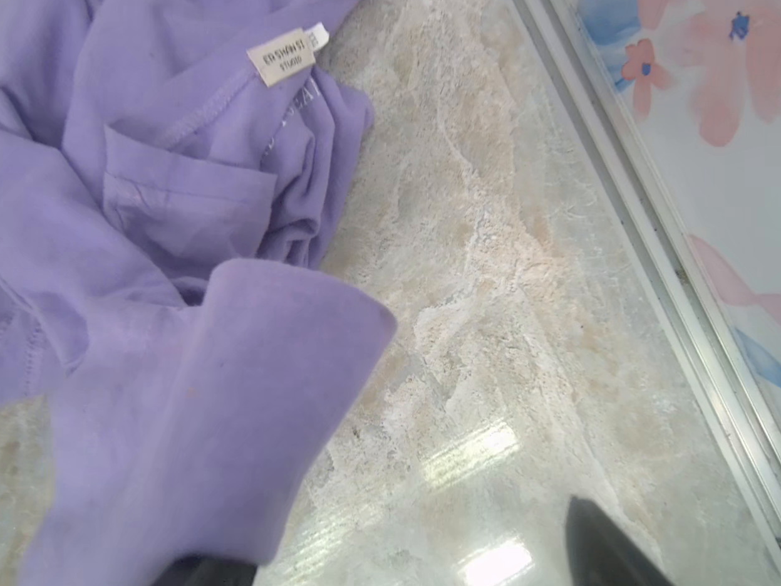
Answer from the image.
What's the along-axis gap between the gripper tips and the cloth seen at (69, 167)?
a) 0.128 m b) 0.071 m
a)
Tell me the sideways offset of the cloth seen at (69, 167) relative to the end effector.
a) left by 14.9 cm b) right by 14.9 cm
a)
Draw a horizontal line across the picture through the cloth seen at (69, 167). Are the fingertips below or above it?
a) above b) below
b)
